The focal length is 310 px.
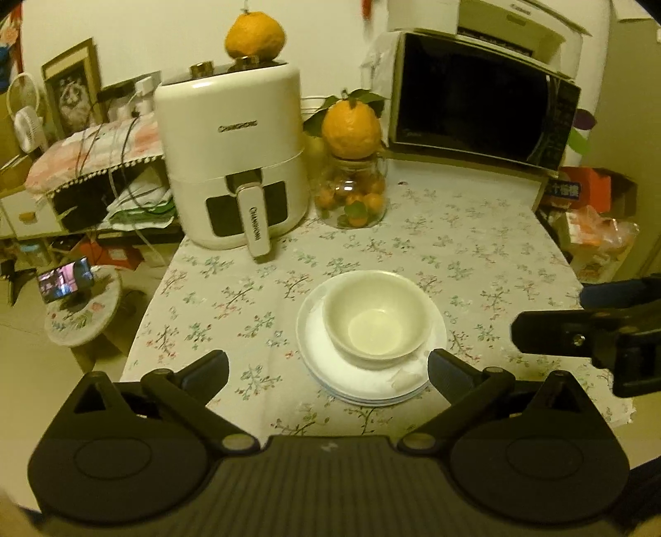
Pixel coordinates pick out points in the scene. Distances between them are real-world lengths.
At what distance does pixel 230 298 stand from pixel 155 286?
58.3 centimetres

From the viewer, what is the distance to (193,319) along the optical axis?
409mm

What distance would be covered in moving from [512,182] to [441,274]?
1.406 feet

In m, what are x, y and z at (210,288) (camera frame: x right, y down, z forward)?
(-0.180, 0.012, 0.449)

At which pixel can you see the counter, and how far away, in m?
(475, 248), 0.536 m

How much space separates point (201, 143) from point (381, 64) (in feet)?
1.481

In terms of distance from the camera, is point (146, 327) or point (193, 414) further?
point (146, 327)

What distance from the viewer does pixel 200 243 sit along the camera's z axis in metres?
0.499

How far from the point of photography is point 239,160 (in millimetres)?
404

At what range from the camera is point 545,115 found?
479 mm

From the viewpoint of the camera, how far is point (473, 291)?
18.05 inches

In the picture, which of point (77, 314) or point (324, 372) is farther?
point (77, 314)

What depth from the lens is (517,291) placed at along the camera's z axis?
0.462 metres

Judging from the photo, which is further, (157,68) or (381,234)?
(157,68)

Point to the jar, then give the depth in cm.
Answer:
(351,194), 53.4 cm

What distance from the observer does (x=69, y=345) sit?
0.518m

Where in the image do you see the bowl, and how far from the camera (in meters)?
(378, 320), 0.362 meters

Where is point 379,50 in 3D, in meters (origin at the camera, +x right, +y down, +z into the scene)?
(0.121, -0.547, 0.571)

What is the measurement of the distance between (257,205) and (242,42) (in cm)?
28.0

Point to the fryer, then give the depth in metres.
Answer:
(234,161), 0.403 metres

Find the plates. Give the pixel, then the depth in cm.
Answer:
(364,382), 31.9 cm

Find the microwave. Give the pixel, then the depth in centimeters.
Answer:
[479,101], 49.3 centimeters

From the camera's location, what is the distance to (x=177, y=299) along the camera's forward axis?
43.3 cm
